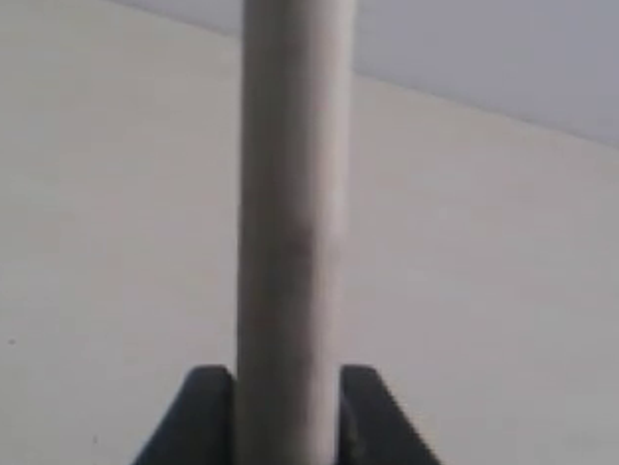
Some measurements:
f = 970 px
### Next: the surface at (x=267, y=20) or the surface at (x=388, y=183), which is closer to the camera?
A. the surface at (x=388, y=183)
B. the surface at (x=267, y=20)
B

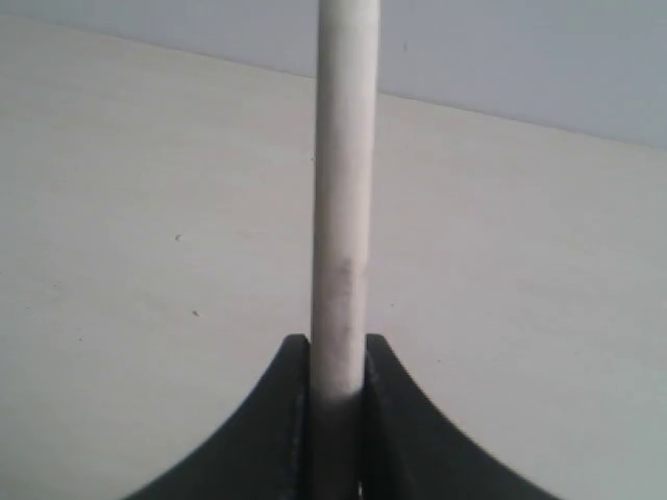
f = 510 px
### Next: the surface at (x=571, y=18) or the paint brush at (x=346, y=177), which is closer to the camera?
A. the surface at (x=571, y=18)
B. the paint brush at (x=346, y=177)
B

